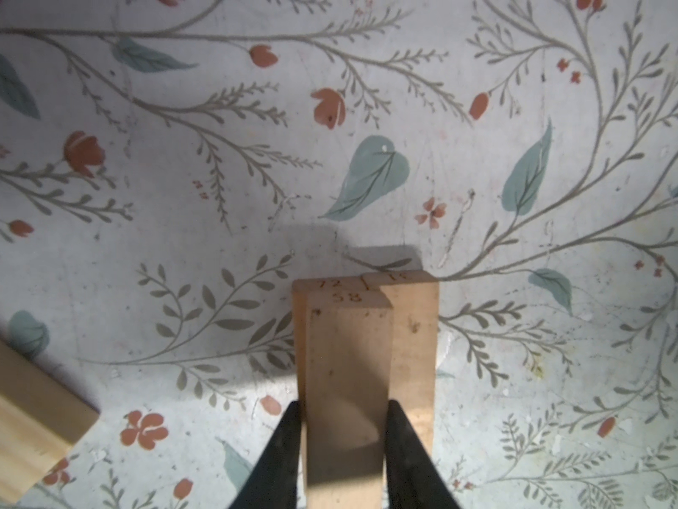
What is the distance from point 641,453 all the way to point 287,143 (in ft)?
0.711

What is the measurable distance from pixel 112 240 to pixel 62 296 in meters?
0.025

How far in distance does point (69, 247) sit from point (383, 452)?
11.8 cm

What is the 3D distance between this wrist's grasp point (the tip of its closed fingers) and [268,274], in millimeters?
52

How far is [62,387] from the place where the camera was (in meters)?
0.102

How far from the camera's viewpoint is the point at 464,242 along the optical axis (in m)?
0.109

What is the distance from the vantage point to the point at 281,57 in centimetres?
9.0

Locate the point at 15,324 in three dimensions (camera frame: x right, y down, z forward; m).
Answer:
(-0.109, 0.022, 0.098)

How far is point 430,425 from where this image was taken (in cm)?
10.6

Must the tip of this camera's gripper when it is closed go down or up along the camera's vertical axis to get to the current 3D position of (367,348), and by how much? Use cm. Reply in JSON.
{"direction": "up", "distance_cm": 2.6}

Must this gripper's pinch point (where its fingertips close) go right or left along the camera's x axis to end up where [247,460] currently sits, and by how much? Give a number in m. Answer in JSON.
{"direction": "left", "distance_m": 0.038}

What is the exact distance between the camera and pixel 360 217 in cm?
10.3

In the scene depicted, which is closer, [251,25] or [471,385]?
[251,25]

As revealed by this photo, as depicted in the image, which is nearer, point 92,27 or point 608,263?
point 92,27

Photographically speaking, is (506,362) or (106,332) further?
(506,362)

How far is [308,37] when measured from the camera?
0.090m

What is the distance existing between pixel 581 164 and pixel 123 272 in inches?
6.71

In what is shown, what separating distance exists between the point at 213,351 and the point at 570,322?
0.147 meters

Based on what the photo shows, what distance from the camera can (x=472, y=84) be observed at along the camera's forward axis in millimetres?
98

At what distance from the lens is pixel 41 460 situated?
0.093 m

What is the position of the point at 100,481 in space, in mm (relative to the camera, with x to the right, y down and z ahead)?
(-93, 82, 113)

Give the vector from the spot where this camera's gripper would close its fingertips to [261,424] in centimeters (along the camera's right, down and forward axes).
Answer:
(-3.1, 1.3, 2.1)

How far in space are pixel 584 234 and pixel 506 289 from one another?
0.123ft

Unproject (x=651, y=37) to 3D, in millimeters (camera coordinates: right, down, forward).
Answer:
(112, -73, 101)

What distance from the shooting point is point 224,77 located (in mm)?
90
